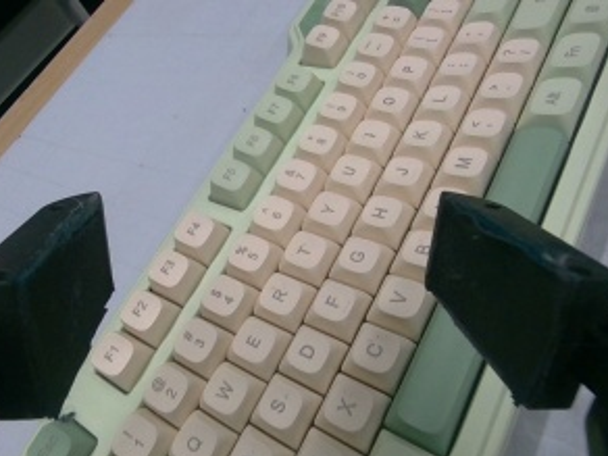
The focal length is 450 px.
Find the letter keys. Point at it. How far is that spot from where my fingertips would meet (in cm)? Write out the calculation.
Where the fingertips would meet: at (266, 230), depth ≈ 10.8 cm
Letter keys: at (294, 313), depth ≈ 15.6 cm
Ahead = object depth - fingertip depth = 15.6 - 10.8 = 4.8 cm
Right of the fingertips ≈ 1.2 cm
Down from the fingertips ≈ 2.6 cm
Distance = √(ahead² + right² + down²) = √(4.8² + 1.2² + 2.6²) = 5.6 cm
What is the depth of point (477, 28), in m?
0.19
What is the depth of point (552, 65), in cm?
16.7
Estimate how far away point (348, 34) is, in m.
0.22
